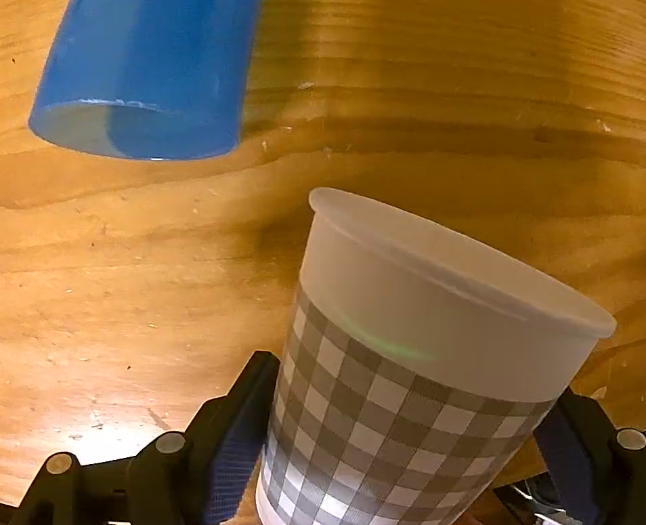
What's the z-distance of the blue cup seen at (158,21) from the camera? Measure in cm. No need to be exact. 10 centimetres
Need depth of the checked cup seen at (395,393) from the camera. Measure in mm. 63 millimetres
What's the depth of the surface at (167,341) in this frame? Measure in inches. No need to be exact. 6 inches
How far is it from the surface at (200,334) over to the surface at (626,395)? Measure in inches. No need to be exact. 9 inches
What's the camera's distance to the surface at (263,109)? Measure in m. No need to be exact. 0.15 metres
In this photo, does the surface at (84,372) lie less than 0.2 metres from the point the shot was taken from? Yes
